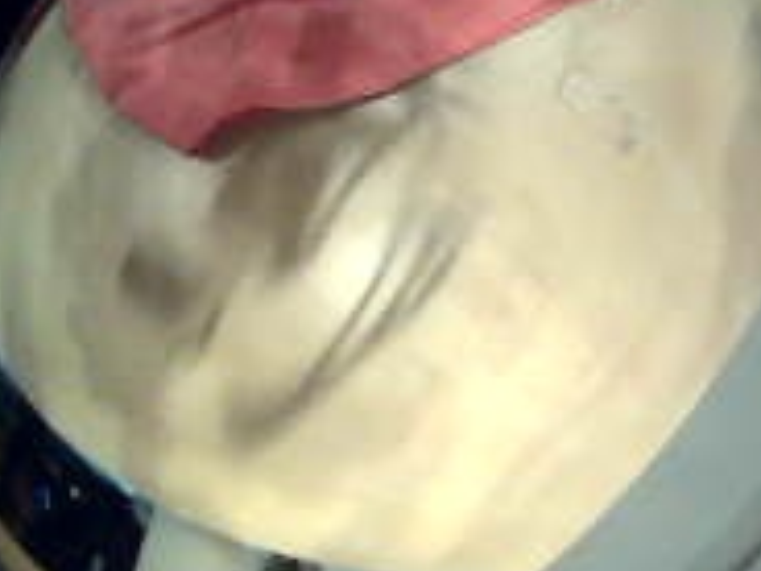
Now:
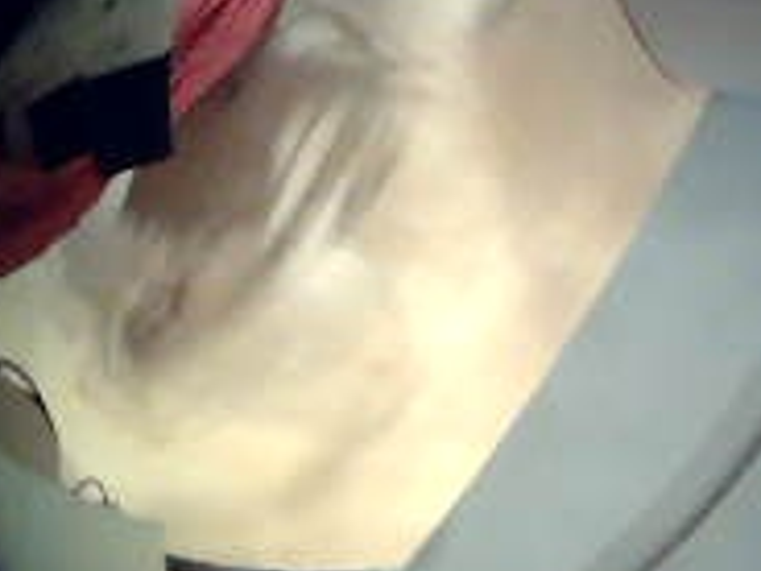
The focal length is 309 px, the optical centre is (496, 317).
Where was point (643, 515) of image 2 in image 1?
[707, 550]
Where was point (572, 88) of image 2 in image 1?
[756, 191]
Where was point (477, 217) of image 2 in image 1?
[708, 270]
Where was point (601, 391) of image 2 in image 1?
[675, 434]
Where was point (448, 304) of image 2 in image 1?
[681, 328]
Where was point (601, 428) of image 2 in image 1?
[673, 469]
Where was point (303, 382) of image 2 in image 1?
[590, 375]
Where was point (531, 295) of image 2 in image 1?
[714, 330]
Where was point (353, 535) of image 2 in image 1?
[525, 536]
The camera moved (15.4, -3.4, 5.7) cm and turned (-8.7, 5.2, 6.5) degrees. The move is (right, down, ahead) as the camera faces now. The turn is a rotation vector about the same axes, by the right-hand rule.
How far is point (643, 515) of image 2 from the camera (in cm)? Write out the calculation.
In image 1: (707, 550)
Lens distortion: too large to triangulate
Depth ~ 52.5 cm
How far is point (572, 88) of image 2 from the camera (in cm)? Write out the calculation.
In image 1: (756, 191)
Lens distortion: too large to triangulate
Depth ~ 15.6 cm
